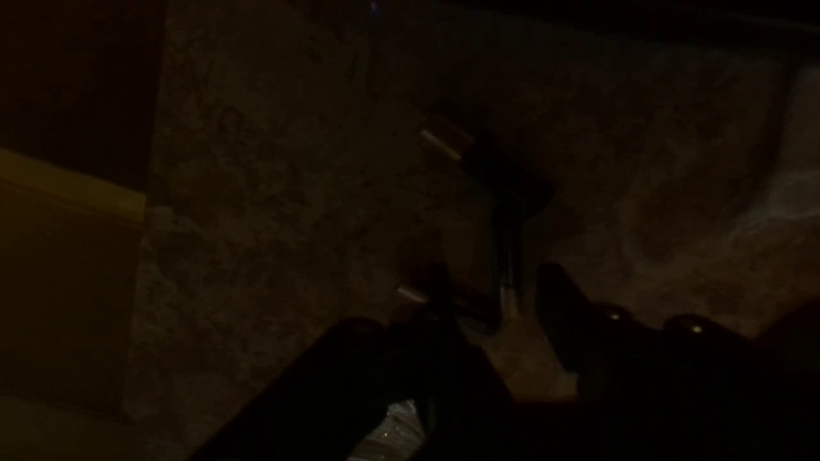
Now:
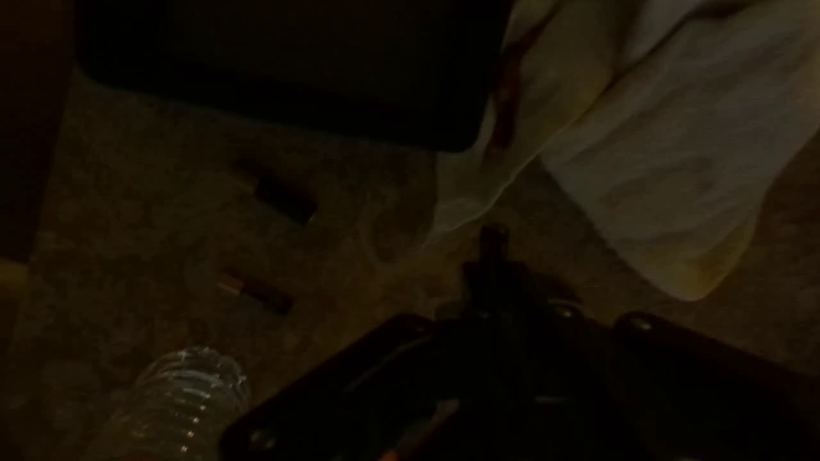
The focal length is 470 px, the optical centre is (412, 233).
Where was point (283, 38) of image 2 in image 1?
out of view
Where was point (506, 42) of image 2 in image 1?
out of view
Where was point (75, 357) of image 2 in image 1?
[208, 367]
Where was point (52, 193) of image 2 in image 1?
[161, 151]
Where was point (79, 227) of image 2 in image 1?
[201, 201]
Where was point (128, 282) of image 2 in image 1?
[270, 278]
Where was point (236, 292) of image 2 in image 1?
[419, 298]
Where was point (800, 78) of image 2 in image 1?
out of view
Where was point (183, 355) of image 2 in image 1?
hidden
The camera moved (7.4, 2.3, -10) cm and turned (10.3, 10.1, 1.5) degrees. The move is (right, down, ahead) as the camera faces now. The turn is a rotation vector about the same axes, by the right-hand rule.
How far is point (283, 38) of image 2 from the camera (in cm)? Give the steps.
Same point in image 1: out of view, so can't triangulate
Depth ~ 23.8 cm
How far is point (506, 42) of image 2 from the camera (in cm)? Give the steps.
Same point in image 1: out of view, so can't triangulate
Depth ~ 23.1 cm
